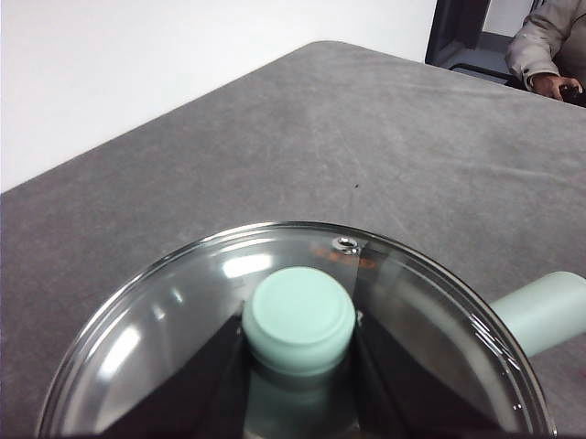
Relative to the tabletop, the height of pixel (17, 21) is 149 millimeters.
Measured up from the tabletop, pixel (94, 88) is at 64 millimeters.
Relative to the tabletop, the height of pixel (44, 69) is 100 millimeters.
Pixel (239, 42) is 51 millimeters above the tabletop.
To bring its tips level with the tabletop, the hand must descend 174 millimeters.
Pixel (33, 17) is 149 millimeters above the tabletop.
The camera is 279 millimeters above the tabletop.
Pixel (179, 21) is 104 millimeters above the tabletop.
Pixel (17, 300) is 0 millimeters above the tabletop.
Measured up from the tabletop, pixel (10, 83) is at 98 millimeters.
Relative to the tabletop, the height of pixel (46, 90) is 80 millimeters.
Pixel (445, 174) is 0 millimeters above the tabletop.
